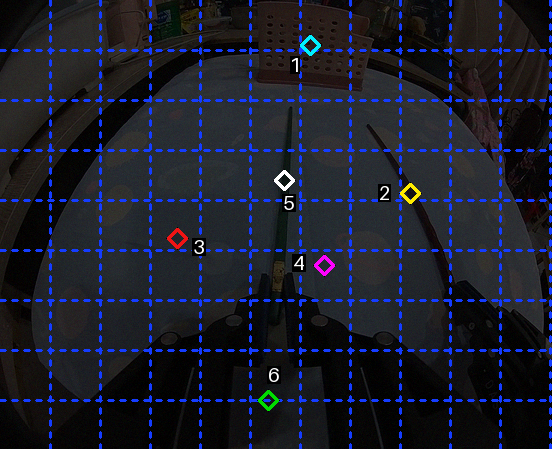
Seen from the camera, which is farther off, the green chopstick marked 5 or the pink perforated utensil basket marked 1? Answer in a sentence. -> My answer is the pink perforated utensil basket.
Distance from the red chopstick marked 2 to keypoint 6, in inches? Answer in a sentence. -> I get 7.9 inches.
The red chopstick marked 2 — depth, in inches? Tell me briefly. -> Depth: 6.8 inches.
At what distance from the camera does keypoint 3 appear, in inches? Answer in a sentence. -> Its depth is about 5.5 inches.
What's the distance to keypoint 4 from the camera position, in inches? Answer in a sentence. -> The camera is 5.3 inches from keypoint 4.
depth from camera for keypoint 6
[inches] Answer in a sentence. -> Its depth is about 3.5 inches.
